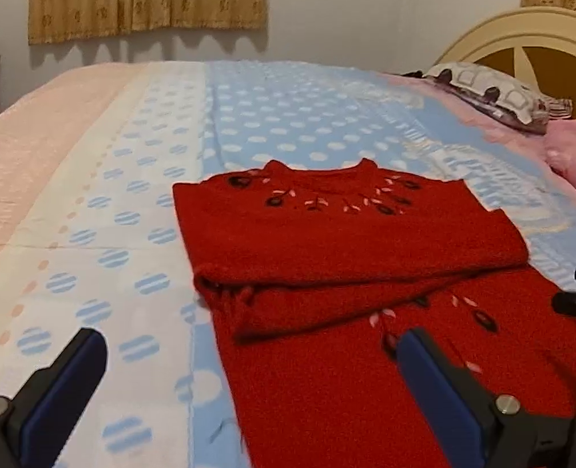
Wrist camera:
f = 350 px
* **the bed near 31,241 z-depth:** 303 millimeters
* **measured depth of pixel 115,222:** 353 millimeters
* **pixel 346,110 distance from viewpoint:** 779 millimeters
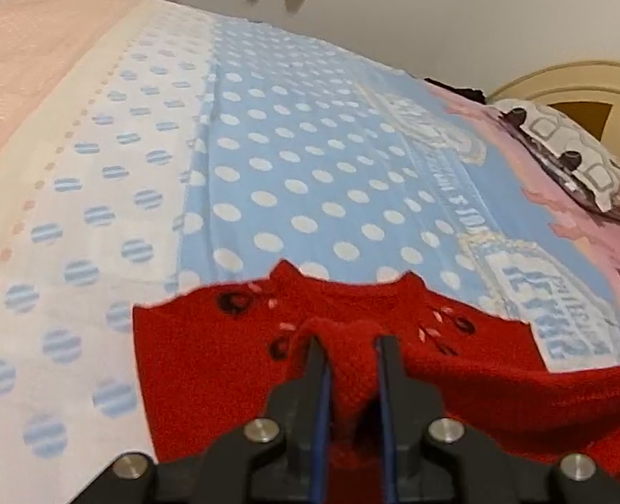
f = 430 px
* **the blue polka-dot cover near 296,153 z-depth:** 602 millimeters
* **measured depth of pixel 470,183:** 760 millimeters
* **pixel 410,445 distance from viewpoint:** 73 millimeters
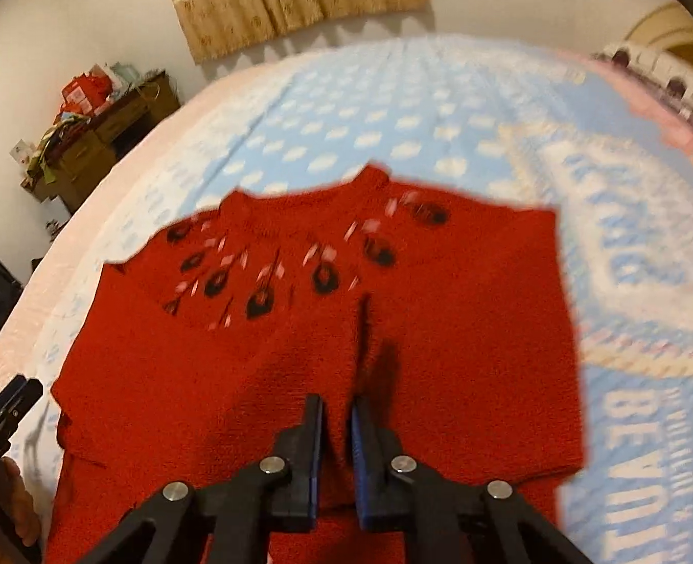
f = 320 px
* **pixel 198,187 z-depth:** 373 millimeters
* **measured depth of pixel 479,132:** 300 millimeters
* **the red sweater near 329,339 distance from viewpoint:** 152 millimeters
